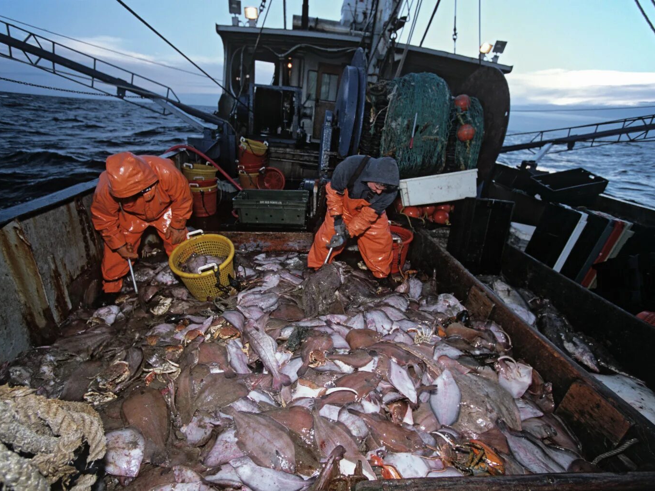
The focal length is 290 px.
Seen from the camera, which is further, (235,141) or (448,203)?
(235,141)

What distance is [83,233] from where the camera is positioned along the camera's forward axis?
3411 millimetres

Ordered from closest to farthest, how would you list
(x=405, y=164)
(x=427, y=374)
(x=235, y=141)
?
(x=427, y=374)
(x=405, y=164)
(x=235, y=141)

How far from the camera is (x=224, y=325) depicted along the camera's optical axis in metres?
2.91

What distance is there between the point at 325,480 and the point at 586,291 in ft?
12.1

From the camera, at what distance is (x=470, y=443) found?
2106mm

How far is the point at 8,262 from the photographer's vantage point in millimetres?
2457

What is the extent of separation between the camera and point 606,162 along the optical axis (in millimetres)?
28719

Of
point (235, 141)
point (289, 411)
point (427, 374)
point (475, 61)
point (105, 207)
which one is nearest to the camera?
point (289, 411)

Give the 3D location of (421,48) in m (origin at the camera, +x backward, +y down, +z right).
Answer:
(-11.98, -8.08, 3.84)

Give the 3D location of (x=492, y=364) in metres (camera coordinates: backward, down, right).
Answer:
(-2.72, 1.11, 1.54)

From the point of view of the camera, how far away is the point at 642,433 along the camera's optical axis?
198 centimetres

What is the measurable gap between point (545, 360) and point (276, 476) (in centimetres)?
244

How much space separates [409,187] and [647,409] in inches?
148

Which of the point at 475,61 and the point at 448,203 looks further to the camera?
the point at 475,61

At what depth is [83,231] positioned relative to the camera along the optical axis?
340 cm

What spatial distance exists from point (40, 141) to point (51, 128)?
26.6 feet

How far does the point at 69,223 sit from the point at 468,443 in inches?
171

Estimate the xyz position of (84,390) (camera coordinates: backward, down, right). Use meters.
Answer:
(-2.37, 1.19, -2.00)

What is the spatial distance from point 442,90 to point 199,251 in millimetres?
5126

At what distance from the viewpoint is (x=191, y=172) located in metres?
5.46

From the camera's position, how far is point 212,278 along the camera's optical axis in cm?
331

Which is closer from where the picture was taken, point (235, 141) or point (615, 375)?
point (615, 375)
